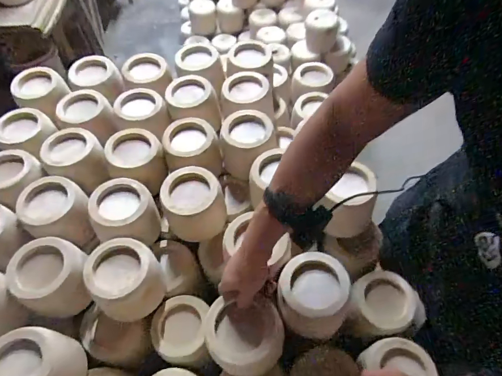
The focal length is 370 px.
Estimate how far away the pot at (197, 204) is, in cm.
80.3
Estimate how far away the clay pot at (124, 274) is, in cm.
74.0
